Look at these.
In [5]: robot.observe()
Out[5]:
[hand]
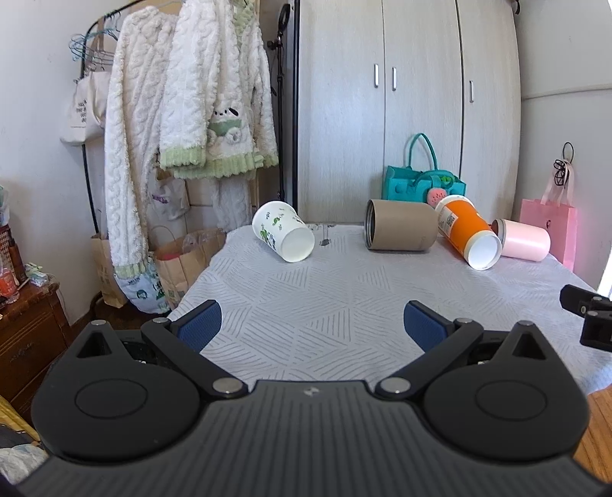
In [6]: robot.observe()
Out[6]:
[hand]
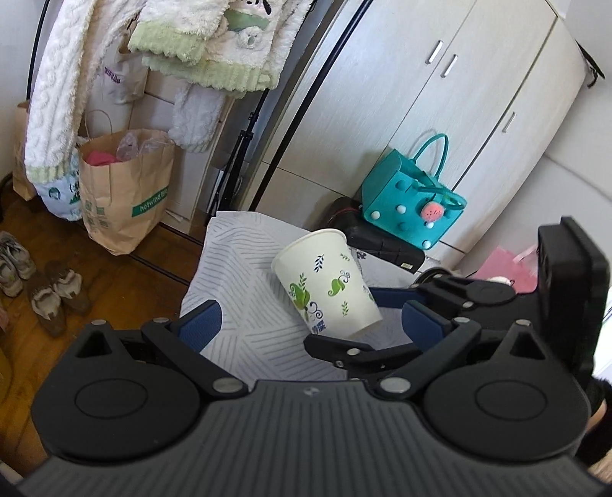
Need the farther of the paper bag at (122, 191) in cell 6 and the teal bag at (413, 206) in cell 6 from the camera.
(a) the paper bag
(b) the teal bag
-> b
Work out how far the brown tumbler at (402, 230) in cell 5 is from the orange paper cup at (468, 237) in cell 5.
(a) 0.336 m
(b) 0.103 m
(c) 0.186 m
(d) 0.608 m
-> b
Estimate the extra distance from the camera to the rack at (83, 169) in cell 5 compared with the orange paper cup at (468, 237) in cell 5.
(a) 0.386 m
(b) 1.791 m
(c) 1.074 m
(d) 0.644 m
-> d
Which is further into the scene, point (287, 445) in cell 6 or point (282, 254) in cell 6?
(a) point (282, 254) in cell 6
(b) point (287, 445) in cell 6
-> a
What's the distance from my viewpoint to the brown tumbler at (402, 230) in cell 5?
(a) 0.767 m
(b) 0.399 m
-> b
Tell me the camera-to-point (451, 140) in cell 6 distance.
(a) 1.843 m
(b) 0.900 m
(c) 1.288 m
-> b
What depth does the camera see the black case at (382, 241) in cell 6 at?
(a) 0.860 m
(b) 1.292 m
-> a
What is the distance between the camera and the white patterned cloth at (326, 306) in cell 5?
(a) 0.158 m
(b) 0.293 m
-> b
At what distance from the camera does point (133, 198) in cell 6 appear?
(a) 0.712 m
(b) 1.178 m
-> a
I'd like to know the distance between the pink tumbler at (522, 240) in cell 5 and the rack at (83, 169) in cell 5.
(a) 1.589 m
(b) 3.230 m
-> a
